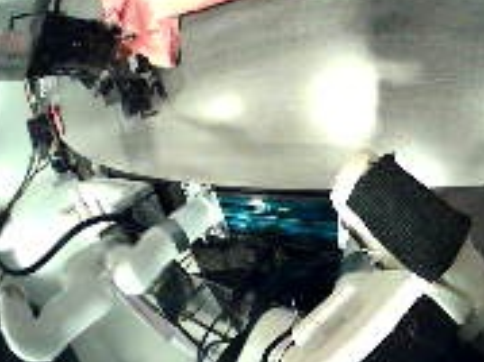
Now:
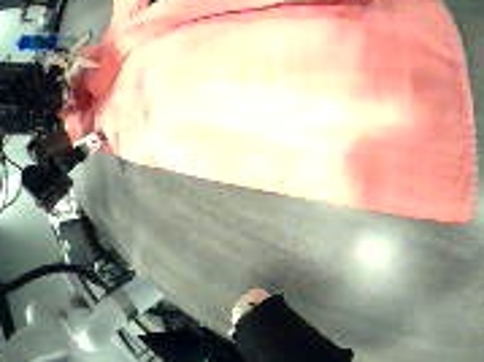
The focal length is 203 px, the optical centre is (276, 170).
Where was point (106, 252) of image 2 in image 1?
hidden
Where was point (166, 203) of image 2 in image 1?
[202, 43]
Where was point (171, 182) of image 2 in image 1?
[205, 18]
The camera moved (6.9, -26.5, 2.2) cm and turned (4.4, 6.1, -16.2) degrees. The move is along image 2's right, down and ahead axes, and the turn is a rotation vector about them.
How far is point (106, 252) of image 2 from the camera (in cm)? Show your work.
In image 1: hidden, so can't triangulate
Depth by eye ≈ 132.9 cm
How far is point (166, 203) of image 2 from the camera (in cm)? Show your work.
In image 1: (202, 43)
Lens distortion: too large to triangulate
Depth by eye ≈ 27.3 cm
